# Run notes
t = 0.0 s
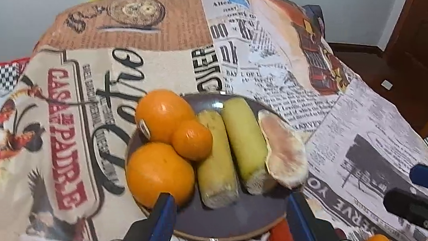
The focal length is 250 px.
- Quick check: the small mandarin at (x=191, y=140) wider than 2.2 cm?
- Yes
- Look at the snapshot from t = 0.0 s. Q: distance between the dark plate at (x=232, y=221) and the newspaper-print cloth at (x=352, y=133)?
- About 22.4 cm
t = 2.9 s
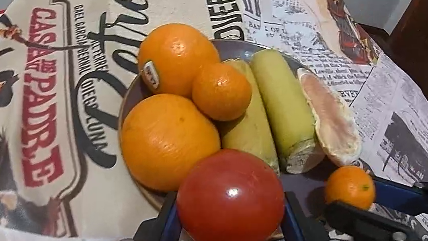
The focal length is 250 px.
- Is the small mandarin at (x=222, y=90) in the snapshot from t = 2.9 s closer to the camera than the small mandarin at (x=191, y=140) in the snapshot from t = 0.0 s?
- Yes
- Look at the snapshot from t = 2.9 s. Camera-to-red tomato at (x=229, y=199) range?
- About 8.9 cm
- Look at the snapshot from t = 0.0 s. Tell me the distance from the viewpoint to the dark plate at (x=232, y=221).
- About 22.1 cm
